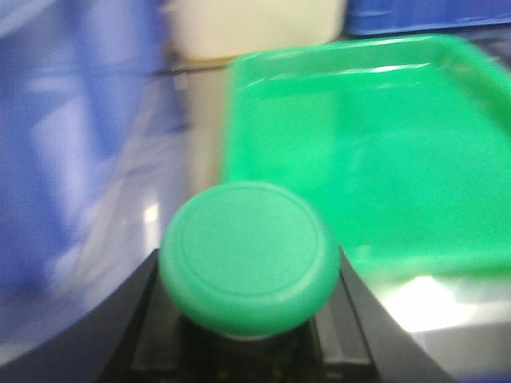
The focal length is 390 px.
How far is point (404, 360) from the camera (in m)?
0.068
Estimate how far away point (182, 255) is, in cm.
7.6
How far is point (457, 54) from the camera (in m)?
0.450
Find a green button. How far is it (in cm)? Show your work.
Pixel: (249, 253)
Edge pixels: (160, 258), (338, 258)
Span in pixels = 338 - 160 = 178 px
True span: about 3.5 cm
Distance = focal length * true span / span in pixels = 390 * 3.5 / 178 = 7.7 cm
